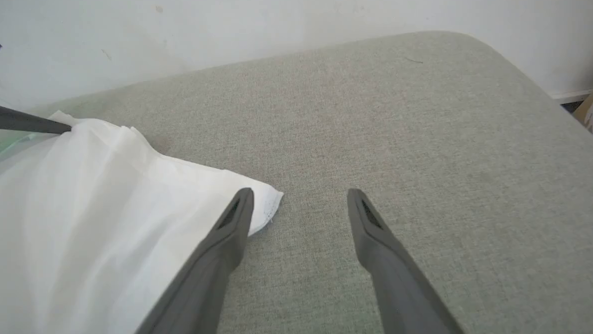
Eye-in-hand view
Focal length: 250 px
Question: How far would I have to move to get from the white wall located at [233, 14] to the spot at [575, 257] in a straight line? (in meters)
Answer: approx 0.490 meters

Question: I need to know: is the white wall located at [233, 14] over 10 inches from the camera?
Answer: yes

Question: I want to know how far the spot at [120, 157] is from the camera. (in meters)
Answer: Estimated at 0.203 meters.

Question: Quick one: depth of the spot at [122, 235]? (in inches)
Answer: That's 6.5 inches.

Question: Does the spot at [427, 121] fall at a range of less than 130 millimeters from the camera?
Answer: no

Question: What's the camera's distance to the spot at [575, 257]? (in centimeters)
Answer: It's roughly 12.9 centimeters from the lens.

